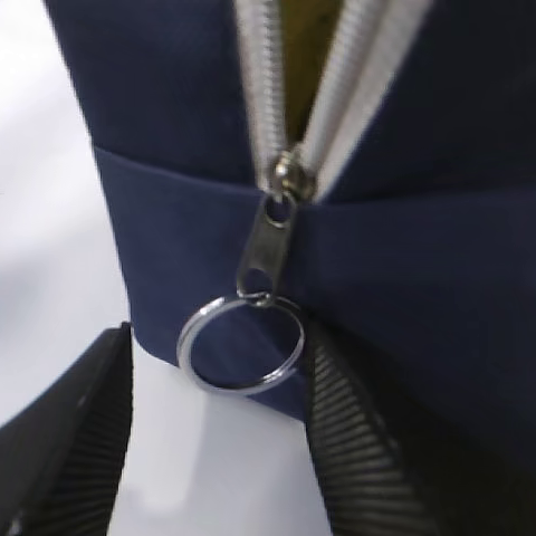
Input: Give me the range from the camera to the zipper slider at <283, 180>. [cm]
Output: Roughly 10 cm.
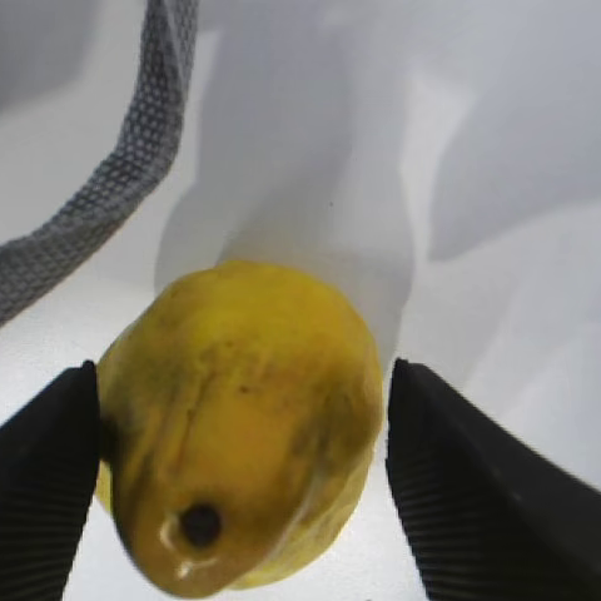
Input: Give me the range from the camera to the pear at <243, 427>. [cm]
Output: Roughly 11 cm.
